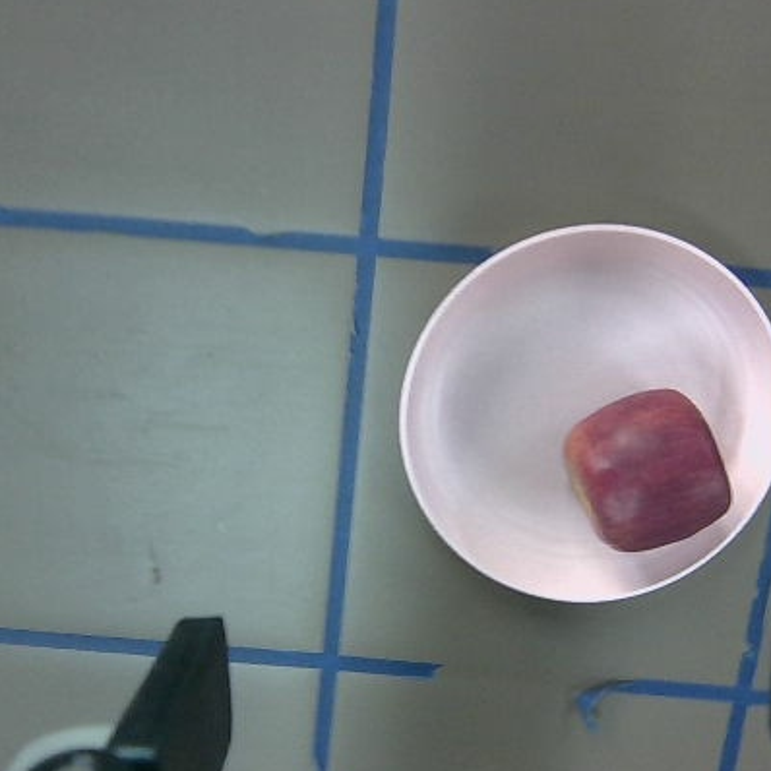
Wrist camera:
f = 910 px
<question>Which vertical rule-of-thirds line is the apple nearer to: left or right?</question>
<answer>right</answer>
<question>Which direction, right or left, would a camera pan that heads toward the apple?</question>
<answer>right</answer>
